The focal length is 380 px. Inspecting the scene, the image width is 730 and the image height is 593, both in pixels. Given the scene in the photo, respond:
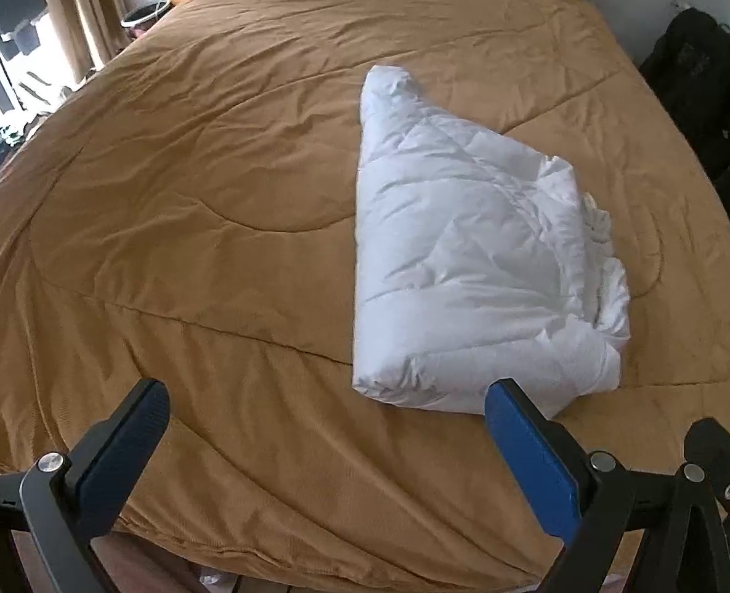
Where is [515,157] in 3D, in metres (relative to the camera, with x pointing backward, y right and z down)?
(-0.433, 0.196, -0.172)

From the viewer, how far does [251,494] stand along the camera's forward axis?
13.05 inches

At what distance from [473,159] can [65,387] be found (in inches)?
21.97

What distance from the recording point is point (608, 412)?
42.5cm

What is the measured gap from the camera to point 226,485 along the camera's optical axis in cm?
33.1

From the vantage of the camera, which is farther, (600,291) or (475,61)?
(475,61)

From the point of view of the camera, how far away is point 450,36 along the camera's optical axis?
800 mm

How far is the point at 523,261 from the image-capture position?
360mm

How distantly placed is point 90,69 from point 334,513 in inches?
77.65

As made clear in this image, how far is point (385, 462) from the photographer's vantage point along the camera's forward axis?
37.0cm

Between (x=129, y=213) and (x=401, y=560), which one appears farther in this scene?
(x=129, y=213)

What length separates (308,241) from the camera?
1.569ft

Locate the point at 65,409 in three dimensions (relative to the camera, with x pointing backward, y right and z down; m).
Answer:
(-0.319, -0.336, 0.139)

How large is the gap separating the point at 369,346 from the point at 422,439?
12.8 cm

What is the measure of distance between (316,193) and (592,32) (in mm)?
1439

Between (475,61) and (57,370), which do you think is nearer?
(57,370)

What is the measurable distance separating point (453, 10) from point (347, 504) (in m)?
1.237

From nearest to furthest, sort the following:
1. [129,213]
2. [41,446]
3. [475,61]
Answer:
[41,446]
[129,213]
[475,61]

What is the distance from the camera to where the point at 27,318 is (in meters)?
0.346

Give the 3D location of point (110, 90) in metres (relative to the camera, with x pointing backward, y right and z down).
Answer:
(-0.558, -0.514, -0.417)

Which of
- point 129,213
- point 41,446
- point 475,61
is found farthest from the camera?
point 475,61

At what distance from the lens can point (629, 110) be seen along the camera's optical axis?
0.781 meters

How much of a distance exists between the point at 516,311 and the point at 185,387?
1.136 feet
